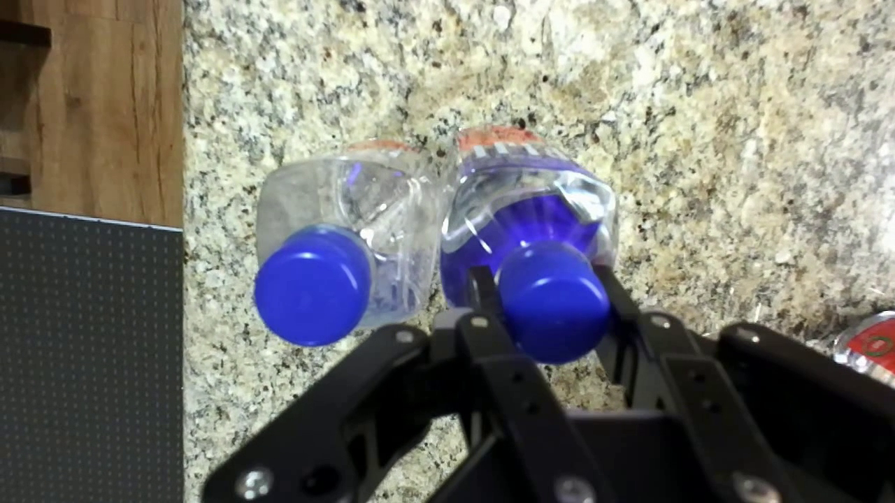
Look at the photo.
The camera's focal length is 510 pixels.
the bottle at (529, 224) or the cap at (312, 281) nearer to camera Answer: cap
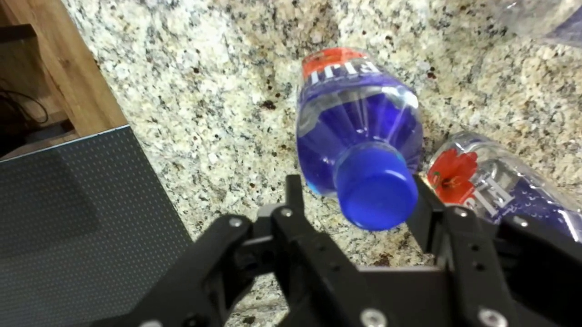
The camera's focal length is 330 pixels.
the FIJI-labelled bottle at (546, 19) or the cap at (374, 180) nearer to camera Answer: cap
